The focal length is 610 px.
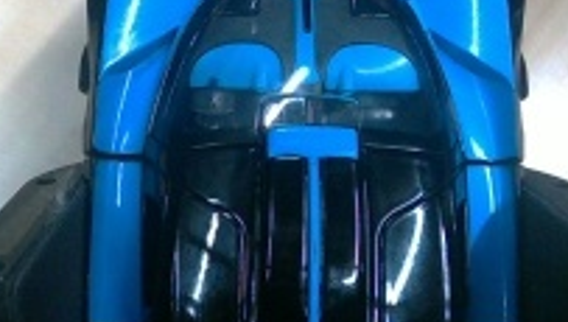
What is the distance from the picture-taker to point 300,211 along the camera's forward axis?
82mm

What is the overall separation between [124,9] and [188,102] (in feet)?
0.06

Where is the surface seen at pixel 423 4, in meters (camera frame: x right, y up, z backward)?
(0.020, 0.023, -0.091)

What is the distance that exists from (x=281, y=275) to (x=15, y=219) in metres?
0.04

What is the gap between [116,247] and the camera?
8.4 centimetres

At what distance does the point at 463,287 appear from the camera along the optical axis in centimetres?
8.5

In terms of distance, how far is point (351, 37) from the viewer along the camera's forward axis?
0.09 meters

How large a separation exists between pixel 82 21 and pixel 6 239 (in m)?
0.10

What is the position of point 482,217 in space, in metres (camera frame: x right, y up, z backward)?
(0.028, -0.008, -0.087)

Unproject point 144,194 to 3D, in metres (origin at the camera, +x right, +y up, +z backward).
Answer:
(-0.020, -0.005, -0.086)

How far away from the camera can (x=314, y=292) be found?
80 mm

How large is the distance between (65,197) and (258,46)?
0.115 feet

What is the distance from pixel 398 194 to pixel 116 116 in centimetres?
4.2

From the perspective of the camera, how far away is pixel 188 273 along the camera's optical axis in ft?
0.27

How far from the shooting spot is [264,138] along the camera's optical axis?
0.09 metres

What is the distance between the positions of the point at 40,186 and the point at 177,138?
2.2 cm

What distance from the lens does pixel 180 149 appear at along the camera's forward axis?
8.6 cm

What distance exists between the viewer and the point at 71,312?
0.08 meters
